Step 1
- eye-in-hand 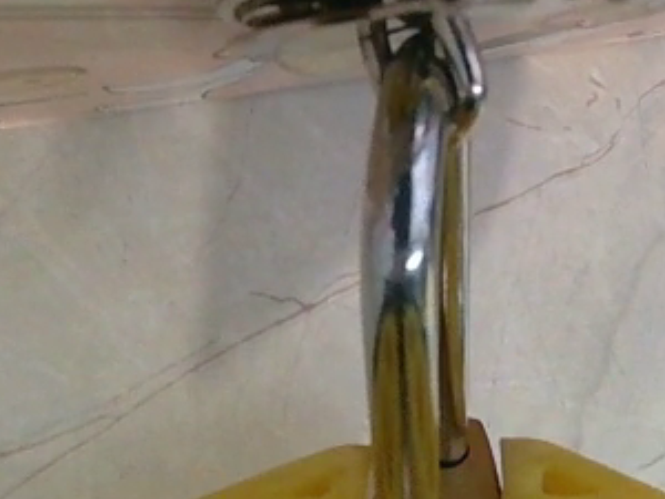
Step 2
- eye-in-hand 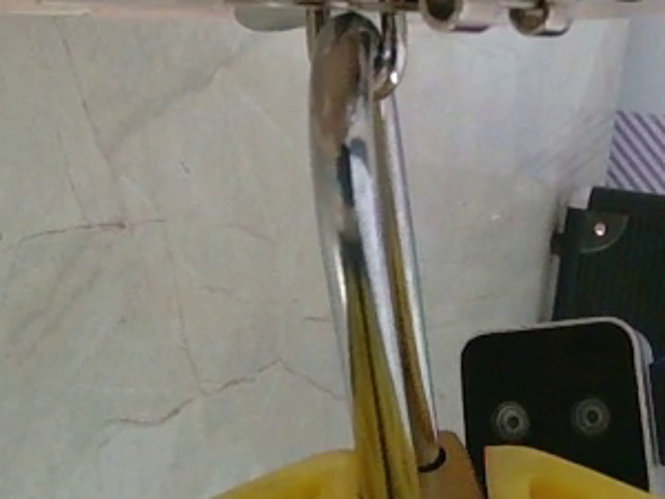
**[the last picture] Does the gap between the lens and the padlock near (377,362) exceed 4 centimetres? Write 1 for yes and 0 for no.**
1

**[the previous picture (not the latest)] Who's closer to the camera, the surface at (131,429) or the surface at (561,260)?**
surface at (131,429)

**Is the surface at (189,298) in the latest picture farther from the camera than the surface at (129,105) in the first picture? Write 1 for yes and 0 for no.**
1

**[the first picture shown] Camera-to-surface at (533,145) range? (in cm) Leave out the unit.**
12.8

